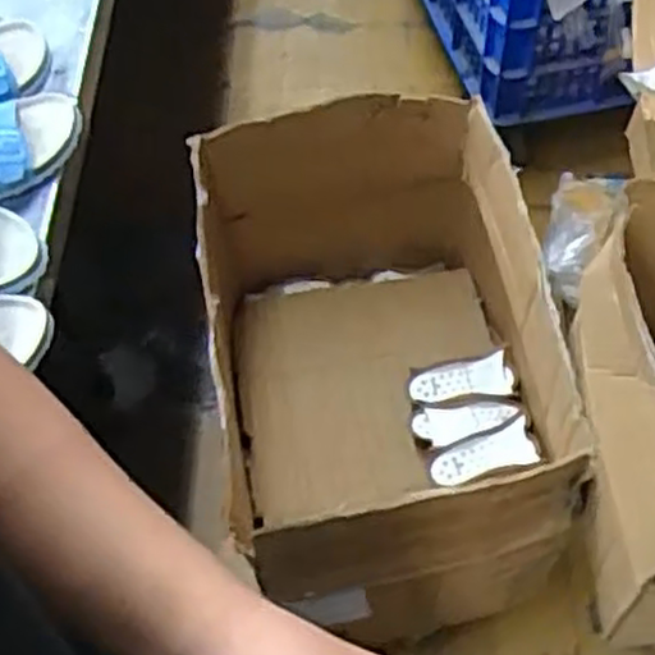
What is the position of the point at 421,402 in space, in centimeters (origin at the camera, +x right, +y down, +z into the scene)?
(15.7, 12.4, 156.5)

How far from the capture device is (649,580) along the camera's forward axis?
0.928 m

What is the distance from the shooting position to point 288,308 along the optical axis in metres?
1.711

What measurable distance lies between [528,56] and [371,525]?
0.991 m

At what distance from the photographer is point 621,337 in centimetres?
98.3

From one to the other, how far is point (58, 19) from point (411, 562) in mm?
757

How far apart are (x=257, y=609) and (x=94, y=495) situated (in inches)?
3.76

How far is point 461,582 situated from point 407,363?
0.448m

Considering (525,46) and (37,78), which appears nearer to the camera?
(37,78)

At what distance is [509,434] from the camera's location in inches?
59.21

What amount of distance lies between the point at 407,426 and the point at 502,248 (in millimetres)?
352

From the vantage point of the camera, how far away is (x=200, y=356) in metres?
1.729

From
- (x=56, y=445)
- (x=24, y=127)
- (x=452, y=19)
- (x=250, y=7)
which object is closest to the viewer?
(x=56, y=445)

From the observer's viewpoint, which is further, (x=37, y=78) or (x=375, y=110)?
(x=375, y=110)

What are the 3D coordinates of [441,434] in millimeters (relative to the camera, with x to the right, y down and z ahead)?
(188, 174, 1538)

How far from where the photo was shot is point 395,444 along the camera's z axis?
1633 mm

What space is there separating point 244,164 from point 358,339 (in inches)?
14.84

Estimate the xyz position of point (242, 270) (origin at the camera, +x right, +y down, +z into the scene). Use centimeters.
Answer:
(-15.0, -10.3, 169.7)

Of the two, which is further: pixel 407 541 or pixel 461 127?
pixel 461 127

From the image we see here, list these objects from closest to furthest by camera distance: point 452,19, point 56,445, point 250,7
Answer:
point 56,445
point 452,19
point 250,7

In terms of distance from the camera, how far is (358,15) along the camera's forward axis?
2212 mm

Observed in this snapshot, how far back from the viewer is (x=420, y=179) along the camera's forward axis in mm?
1509

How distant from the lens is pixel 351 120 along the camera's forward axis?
1391mm
